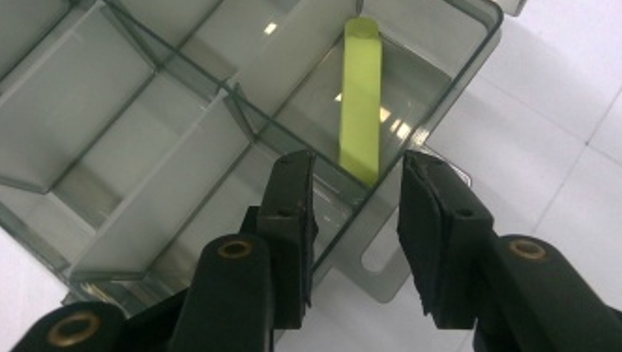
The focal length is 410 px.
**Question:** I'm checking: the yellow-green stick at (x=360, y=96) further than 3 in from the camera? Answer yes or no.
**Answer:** yes

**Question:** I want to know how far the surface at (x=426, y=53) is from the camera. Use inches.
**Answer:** 6.0 in

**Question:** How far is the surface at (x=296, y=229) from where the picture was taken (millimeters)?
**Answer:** 73 mm

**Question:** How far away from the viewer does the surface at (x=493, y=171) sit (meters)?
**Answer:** 0.143 m

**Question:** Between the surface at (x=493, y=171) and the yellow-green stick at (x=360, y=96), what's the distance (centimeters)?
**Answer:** 5.5 cm

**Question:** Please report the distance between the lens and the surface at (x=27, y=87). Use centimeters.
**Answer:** 11.8 cm

